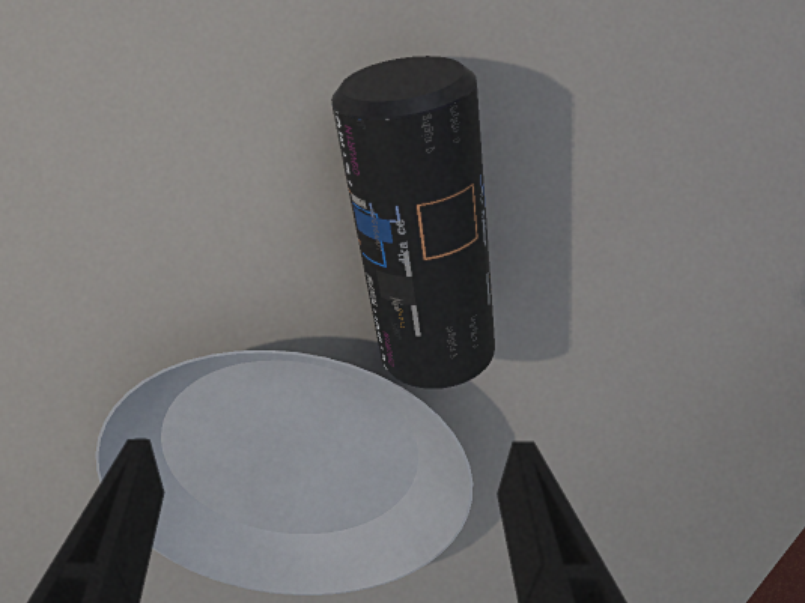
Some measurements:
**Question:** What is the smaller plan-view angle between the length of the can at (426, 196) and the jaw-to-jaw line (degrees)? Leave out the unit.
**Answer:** 79

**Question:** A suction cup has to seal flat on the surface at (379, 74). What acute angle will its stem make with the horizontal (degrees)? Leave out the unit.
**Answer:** 0

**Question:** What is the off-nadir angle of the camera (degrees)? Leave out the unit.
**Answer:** 37

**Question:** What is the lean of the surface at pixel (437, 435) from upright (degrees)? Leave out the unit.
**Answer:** 48

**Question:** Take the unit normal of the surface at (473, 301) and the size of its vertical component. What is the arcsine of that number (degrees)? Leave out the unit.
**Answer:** 47

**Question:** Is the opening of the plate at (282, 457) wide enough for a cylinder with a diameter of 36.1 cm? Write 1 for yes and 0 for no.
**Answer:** 0

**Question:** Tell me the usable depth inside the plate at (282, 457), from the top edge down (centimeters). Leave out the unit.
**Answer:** 2.5

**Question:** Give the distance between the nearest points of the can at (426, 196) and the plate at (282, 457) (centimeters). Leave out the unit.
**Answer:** 1.0

